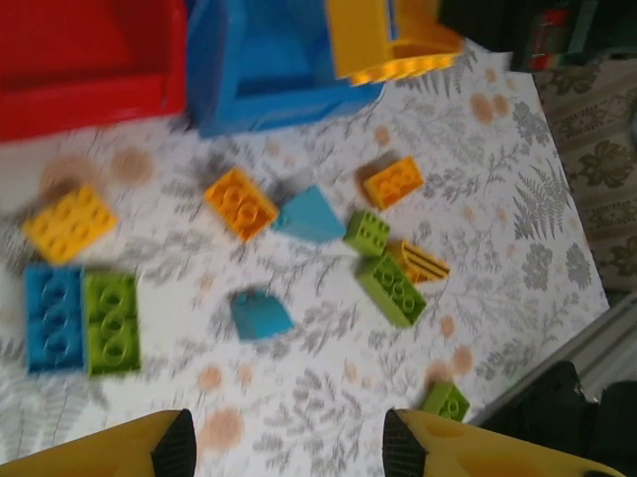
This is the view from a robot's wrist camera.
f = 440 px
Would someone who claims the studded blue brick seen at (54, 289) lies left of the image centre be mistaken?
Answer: no
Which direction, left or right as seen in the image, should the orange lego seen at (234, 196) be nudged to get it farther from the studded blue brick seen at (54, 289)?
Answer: right
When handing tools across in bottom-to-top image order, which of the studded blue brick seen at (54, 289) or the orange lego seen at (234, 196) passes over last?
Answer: the orange lego
